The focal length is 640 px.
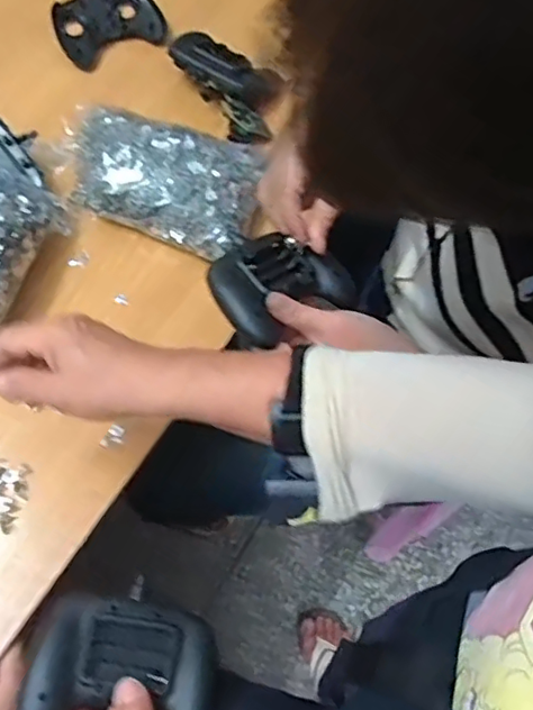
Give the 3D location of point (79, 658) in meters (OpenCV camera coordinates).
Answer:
(-0.118, 0.193, 0.385)

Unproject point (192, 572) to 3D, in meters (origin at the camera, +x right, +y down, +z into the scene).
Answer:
(-0.147, 0.435, 1.243)

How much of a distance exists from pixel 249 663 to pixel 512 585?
3.661 feet

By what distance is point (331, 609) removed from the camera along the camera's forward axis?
1.287 m

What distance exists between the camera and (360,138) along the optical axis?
25.2 centimetres

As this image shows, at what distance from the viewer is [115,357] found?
15.05 inches

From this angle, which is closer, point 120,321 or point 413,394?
point 413,394

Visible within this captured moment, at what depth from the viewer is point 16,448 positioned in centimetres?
55.0

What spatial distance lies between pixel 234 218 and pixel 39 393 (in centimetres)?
31.0

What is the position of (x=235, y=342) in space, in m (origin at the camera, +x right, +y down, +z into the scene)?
(-0.025, -0.010, 0.513)

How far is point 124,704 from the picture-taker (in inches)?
14.47

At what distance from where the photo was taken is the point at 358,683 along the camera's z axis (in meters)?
0.416

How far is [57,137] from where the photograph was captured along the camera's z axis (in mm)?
694

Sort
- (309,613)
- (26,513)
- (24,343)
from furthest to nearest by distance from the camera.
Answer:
(309,613) → (26,513) → (24,343)

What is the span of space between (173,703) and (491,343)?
0.360 meters

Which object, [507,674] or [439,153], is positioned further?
[439,153]

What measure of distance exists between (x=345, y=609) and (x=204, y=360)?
106.4 cm

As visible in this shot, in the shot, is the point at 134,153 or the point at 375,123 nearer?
the point at 375,123

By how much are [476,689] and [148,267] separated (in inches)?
19.70

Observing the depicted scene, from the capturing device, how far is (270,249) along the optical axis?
1.826ft

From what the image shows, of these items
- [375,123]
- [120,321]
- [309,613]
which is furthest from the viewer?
[309,613]

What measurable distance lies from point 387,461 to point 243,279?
0.216 metres

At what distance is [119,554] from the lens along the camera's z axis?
1186mm
